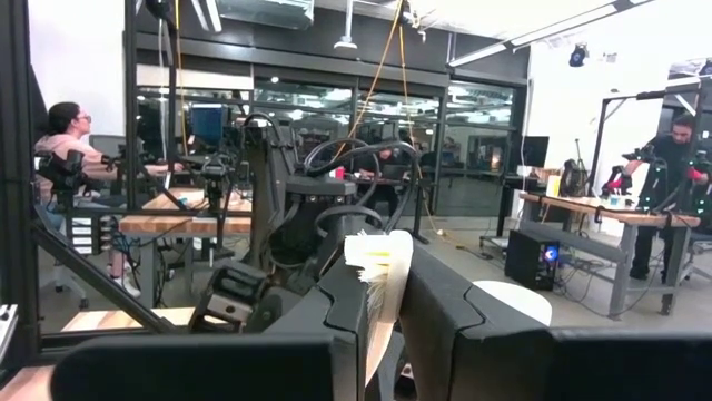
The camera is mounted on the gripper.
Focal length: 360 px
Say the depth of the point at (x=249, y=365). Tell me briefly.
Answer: Roughly 0.03m.
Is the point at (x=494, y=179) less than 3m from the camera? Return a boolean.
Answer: false
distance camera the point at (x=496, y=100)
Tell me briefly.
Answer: 5.35m.
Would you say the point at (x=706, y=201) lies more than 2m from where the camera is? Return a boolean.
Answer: true
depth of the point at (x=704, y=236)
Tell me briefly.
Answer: Around 2.93m.
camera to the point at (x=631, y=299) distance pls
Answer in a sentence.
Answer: I'd say 3.00m.
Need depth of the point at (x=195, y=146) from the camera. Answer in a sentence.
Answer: The point at (x=195, y=146) sits about 3.33m away.
